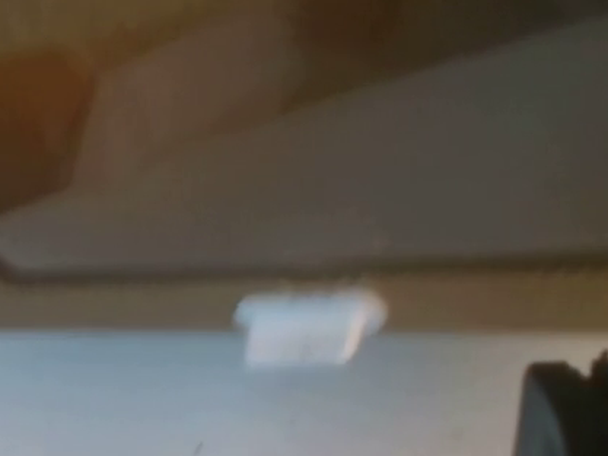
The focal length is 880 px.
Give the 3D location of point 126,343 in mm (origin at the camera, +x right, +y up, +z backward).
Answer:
(-93, -61, -457)

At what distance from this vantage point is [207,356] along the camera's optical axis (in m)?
0.428

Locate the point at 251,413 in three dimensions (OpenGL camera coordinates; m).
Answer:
(-0.024, -0.084, -0.396)

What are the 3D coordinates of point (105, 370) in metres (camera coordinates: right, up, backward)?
(-0.102, -0.074, -0.449)

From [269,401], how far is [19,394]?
153mm

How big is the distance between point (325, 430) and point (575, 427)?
0.287 meters

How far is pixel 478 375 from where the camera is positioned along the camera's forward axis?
1.194 ft

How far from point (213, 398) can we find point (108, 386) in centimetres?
6.5

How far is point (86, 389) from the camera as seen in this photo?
1.462 feet

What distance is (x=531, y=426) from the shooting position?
0.379ft

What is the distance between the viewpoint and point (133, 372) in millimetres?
441

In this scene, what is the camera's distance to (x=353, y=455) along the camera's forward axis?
0.363 metres

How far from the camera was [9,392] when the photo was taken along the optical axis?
468 mm

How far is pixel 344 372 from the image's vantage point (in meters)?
0.391

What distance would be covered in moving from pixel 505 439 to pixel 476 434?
11 mm

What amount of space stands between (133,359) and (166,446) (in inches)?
2.38

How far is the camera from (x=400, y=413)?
1.203ft
